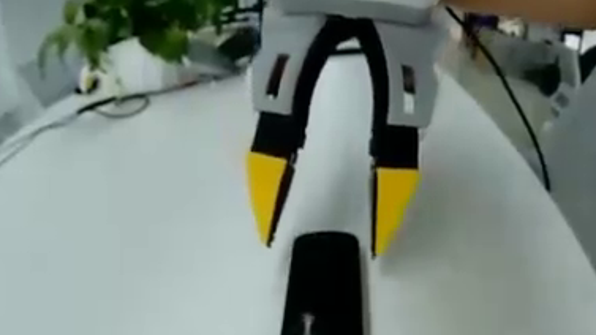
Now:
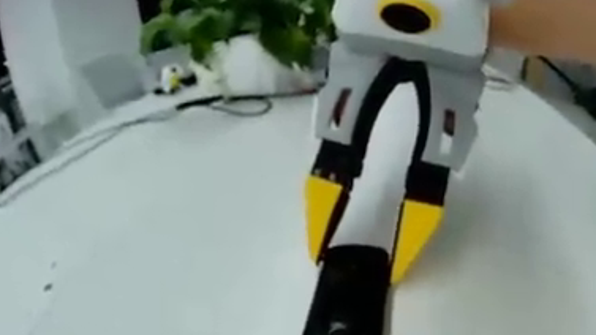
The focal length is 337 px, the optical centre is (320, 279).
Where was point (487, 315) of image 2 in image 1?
[198, 300]
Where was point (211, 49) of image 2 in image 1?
[102, 54]
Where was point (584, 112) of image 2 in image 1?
[533, 88]
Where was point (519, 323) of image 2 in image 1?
[229, 308]
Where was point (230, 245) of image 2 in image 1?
[51, 247]
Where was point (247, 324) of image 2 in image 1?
[38, 312]
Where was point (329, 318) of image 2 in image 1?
moved
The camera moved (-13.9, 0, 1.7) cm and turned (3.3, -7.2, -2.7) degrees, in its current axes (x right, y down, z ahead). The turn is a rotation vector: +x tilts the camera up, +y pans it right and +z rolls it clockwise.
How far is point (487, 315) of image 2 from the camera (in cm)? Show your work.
Same point in image 1: (198, 300)
Lens distortion: too large to triangulate
Depth ~ 17.0 cm
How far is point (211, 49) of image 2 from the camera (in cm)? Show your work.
Same point in image 1: (102, 54)
Lens distortion: too large to triangulate
Depth ~ 49.0 cm
